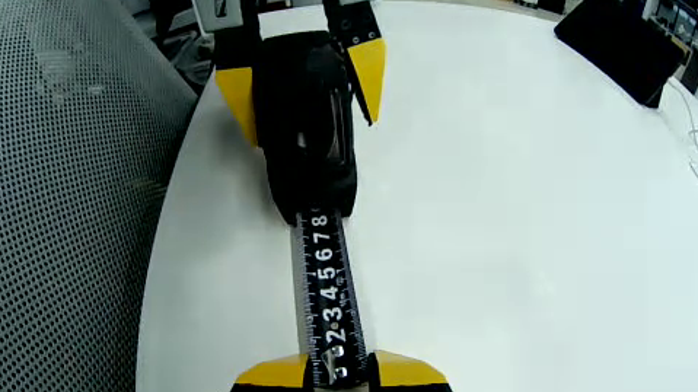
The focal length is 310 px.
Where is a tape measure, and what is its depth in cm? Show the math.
Position in the image: (328, 293)
Edges: (301, 303), (354, 293)
Apparent size = √((354 - 301)² + (303 - 293)²) = 54 px
Actual size ≈ 2.4 cm
Distance from the camera = focal length · actual size / apparent size = 310 · 2.4 / 54 = 13.8 cm
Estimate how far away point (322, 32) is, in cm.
13.7
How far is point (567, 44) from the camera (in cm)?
35.6
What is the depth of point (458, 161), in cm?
19.5
